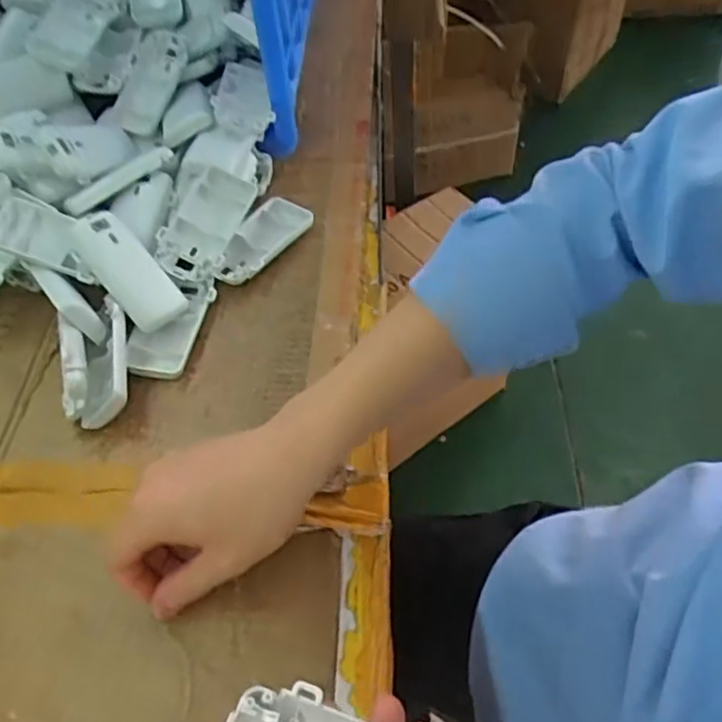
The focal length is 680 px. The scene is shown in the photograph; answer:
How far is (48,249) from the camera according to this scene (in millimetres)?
476

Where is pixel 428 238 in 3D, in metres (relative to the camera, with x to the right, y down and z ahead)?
(0.111, -0.204, 1.136)

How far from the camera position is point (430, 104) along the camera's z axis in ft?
4.33

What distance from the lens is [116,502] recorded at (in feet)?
1.40

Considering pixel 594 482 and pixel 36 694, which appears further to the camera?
pixel 594 482

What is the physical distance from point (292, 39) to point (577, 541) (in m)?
0.48

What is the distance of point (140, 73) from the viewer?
22.53 inches

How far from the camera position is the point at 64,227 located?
0.48 meters

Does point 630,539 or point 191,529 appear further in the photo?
point 630,539

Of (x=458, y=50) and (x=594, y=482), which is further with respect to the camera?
(x=458, y=50)

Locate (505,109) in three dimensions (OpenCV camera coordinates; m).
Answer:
(0.303, -0.527, 1.438)

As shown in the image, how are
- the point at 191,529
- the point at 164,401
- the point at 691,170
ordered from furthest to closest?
the point at 164,401 > the point at 191,529 > the point at 691,170

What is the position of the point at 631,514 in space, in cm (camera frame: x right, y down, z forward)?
(19.9, 11.3, 50.4)

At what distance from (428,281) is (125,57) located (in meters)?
0.36

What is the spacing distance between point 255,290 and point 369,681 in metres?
0.29

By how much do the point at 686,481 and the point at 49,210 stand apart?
1.642 feet

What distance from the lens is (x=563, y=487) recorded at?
1.22 metres

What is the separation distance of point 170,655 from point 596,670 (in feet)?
0.89

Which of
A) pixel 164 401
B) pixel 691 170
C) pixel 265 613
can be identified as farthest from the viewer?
pixel 164 401

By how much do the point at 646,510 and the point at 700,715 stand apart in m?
0.15

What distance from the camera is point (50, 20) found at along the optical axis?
58.5cm

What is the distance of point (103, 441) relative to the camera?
452 mm

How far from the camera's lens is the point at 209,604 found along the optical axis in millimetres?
391
